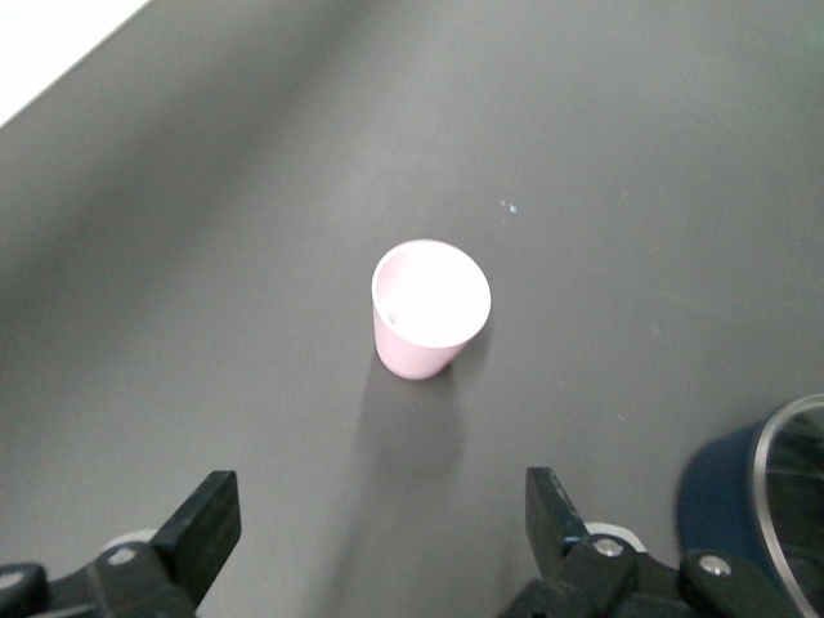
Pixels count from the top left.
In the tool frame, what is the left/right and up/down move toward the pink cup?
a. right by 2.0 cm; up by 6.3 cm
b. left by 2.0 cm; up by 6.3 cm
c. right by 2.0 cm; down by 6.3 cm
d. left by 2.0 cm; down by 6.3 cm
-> a
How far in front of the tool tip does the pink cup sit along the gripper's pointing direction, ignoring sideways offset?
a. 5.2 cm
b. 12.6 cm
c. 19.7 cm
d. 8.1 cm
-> c
